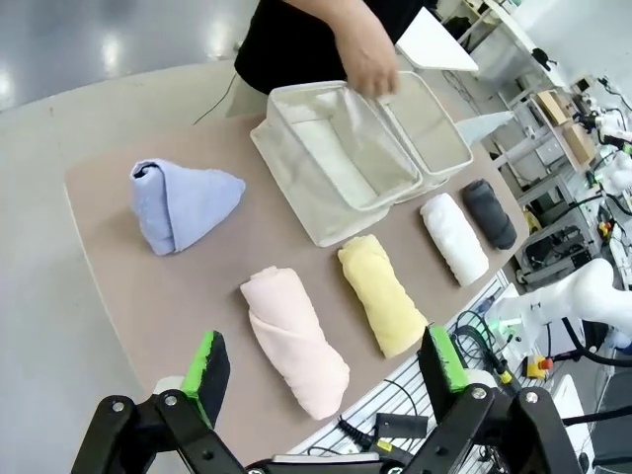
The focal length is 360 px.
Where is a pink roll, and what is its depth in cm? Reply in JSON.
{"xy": [294, 339], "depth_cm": 52.9}
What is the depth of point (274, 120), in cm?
61.2
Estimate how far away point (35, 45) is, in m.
1.399
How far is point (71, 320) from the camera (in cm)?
109.7
